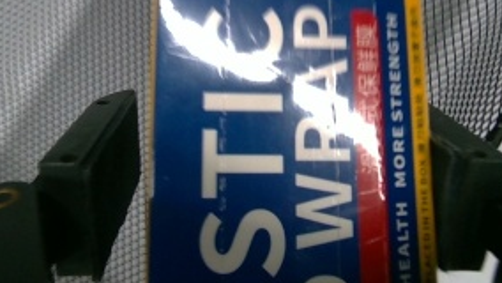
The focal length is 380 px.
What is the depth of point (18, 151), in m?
0.19
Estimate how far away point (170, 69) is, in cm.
6.9
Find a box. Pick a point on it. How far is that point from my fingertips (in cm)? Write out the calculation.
Where the fingertips would meet: pixel (252, 117), depth ≈ 11.2 cm
Box: pixel (292, 214), depth ≈ 6.8 cm
Forward = object depth − fingertip depth = 6.8 − 11.2 = -4.4 cm
Right of the fingertips ≈ 0.4 cm
Down from the fingertips ≈ 1.4 cm
Straight-line distance = √(forward² + right² + down²) = √((-4.4)² + 0.4² + 1.4²) = 4.6 cm
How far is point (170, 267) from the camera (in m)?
0.07
